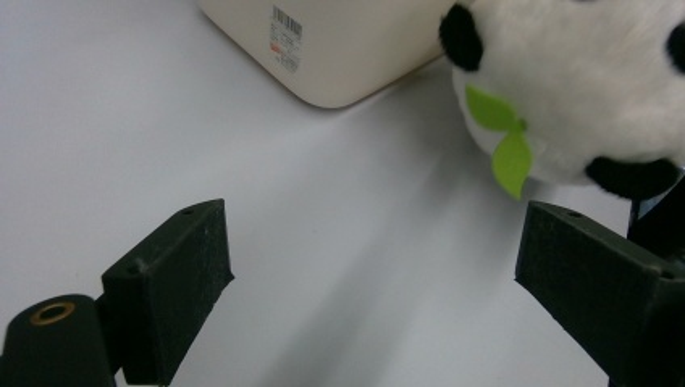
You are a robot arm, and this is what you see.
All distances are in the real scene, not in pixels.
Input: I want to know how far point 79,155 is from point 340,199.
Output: 5.9 inches
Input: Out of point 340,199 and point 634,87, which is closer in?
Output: point 634,87
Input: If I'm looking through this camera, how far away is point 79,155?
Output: 7.7 inches
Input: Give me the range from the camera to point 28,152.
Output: 7.5 inches
